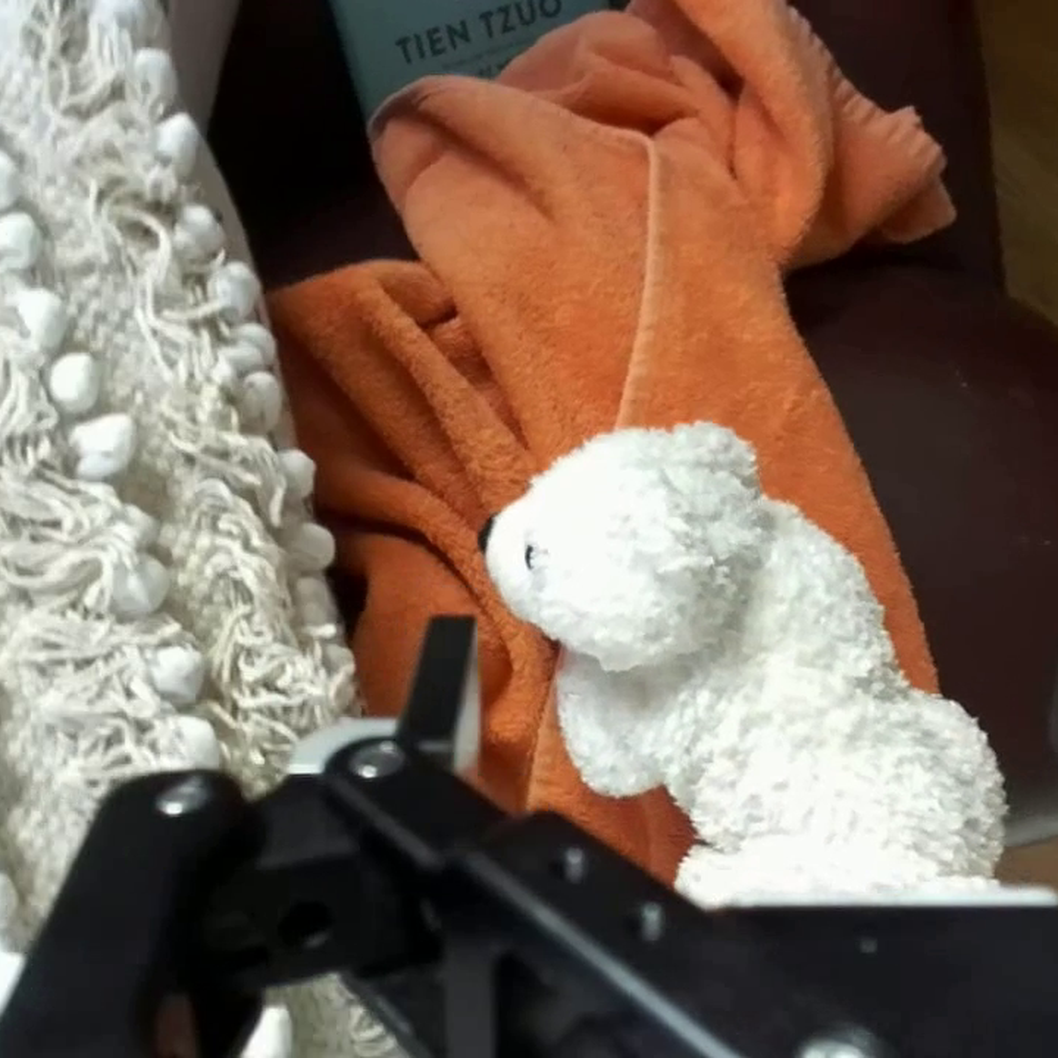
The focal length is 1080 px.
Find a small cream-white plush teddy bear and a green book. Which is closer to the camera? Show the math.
Small cream-white plush teddy bear: pixel (741, 703), depth: about 27.4 cm
Green book: pixel (426, 49), depth: about 61.2 cm
Depths: 27.4 < 61.2
Answer: small cream-white plush teddy bear
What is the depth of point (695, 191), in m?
0.390
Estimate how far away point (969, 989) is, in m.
0.085
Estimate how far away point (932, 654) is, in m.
0.358
